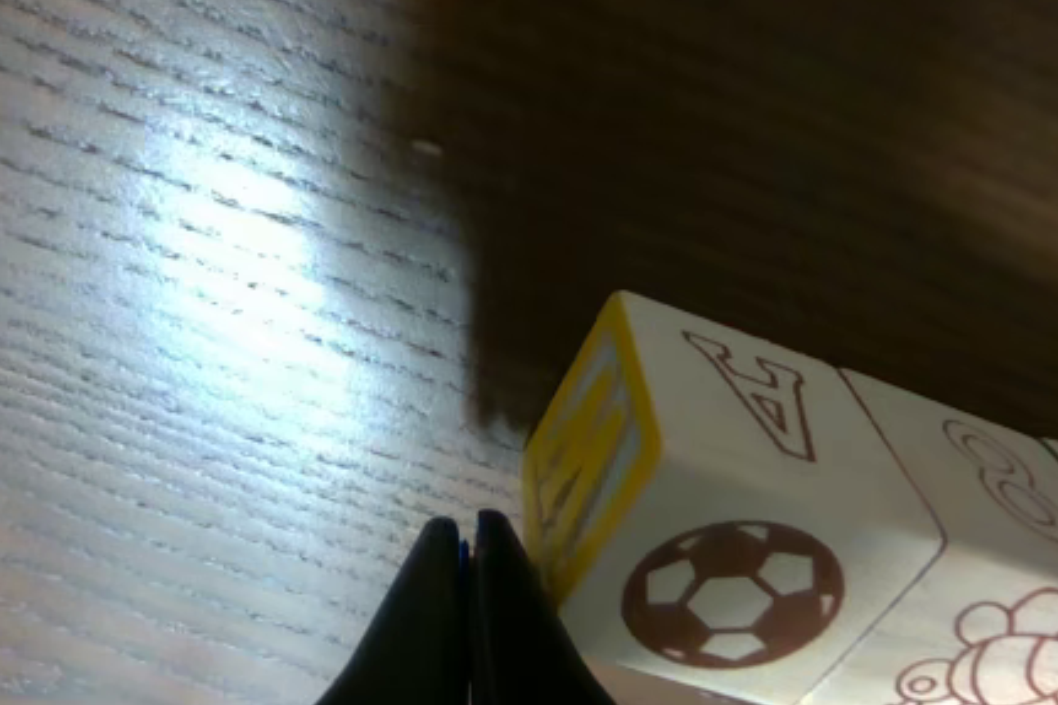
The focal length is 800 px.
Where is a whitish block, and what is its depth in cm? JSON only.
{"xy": [735, 534], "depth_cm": 7.4}
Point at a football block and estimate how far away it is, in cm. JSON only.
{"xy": [828, 551], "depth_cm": 7.5}
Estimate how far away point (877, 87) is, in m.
0.084
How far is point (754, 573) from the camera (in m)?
0.076
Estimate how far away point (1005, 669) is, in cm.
8.2
